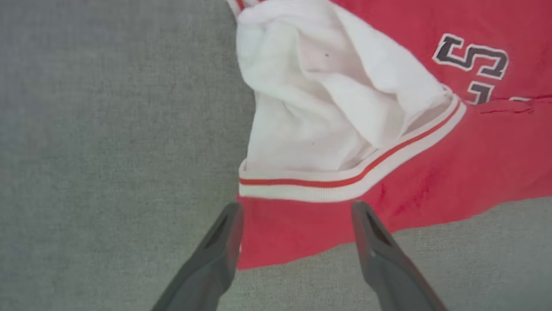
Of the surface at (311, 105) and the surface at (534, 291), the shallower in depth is the surface at (311, 105).
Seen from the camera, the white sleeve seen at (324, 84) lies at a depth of 138 mm.
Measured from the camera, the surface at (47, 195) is 158 mm away.
